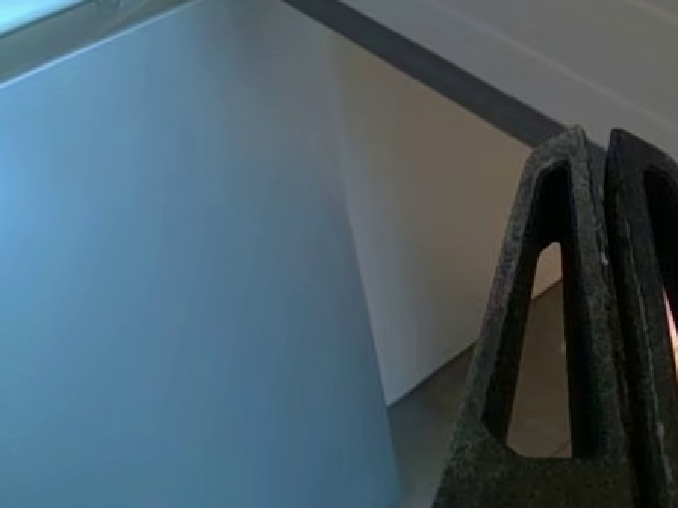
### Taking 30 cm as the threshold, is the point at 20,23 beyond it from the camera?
yep

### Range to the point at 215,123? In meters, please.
0.795 m

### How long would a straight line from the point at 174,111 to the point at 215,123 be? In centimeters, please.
3.7 cm

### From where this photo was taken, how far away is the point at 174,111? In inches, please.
30.4 in

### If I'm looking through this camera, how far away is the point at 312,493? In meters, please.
1.108 m

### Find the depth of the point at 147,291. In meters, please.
0.840 m

